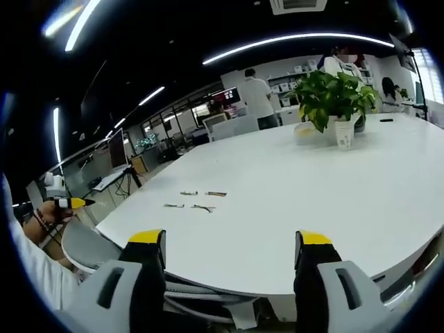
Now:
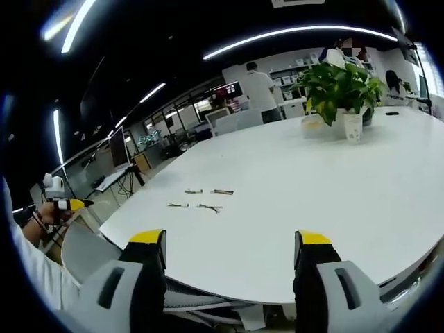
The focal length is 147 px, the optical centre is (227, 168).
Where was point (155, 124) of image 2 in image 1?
[153, 127]
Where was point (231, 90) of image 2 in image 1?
[229, 96]
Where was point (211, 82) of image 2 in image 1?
[211, 87]
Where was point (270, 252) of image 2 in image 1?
[259, 248]
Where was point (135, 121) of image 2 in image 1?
[134, 124]
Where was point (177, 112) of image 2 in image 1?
[175, 115]
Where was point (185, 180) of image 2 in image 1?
[181, 182]
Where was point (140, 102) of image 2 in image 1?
[139, 104]
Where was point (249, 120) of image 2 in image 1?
[245, 126]
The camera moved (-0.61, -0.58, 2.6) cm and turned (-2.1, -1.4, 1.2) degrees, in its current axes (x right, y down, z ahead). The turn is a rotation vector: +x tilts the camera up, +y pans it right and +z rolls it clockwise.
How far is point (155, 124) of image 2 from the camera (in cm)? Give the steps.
Match in image 1: (153, 127)
Lens distortion: too large to triangulate
Depth ~ 518.8 cm
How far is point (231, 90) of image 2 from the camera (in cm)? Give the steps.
Match in image 1: (229, 96)
Lens distortion: too large to triangulate
Depth ~ 313.8 cm
